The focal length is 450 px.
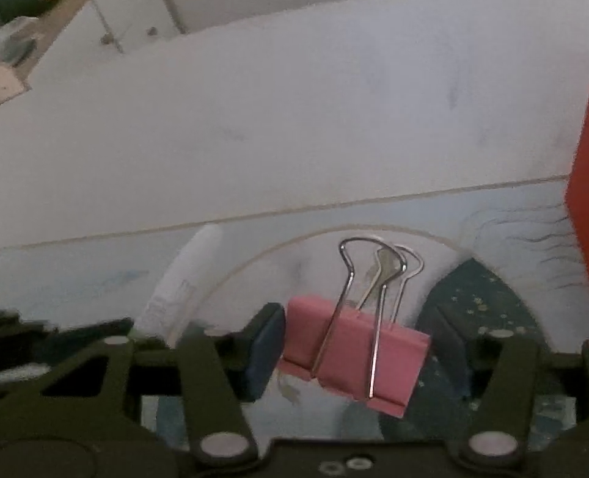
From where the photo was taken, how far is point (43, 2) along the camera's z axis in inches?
30.21

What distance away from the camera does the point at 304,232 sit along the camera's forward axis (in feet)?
1.03

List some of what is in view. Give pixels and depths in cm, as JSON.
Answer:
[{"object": "pink clip", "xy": [355, 350], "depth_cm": 12.3}]

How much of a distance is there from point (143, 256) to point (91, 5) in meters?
0.72

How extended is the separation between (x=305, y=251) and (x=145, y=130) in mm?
246

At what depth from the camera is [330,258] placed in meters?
0.30

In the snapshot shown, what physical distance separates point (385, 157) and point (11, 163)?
484mm

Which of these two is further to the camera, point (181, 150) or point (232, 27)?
point (232, 27)

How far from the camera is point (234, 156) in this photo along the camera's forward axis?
379mm

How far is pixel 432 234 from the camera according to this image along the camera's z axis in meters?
0.28

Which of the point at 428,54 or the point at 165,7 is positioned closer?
the point at 428,54

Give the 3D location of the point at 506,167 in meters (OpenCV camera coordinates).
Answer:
(0.149, -0.050, 0.294)

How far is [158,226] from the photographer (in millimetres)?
363

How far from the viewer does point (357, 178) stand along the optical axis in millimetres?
327

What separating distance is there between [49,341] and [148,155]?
0.26m

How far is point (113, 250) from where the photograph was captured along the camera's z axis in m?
0.36

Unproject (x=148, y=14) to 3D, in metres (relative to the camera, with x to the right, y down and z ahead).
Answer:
(-0.382, -0.546, 0.995)

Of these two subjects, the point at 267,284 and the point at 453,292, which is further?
the point at 267,284
